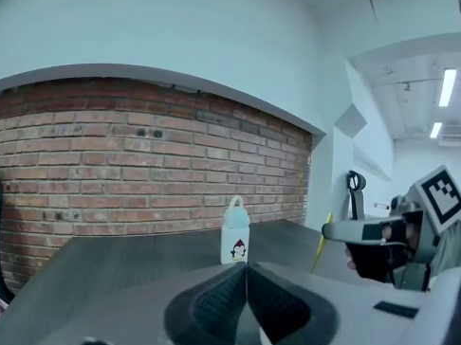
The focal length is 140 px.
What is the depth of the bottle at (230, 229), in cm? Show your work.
True size ~ 7.9 cm
Edge pixels: (221, 229), (248, 230)
Size in the image = sqrt((248 - 221)**2 + (230 - 229)**2) = 27 px
Distance from the camera = focal length * true size / size in the image = 140 * 7.9 / 27 = 41.0 cm
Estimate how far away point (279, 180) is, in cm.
92.1
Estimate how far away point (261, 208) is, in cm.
86.4
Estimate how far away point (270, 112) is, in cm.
74.7
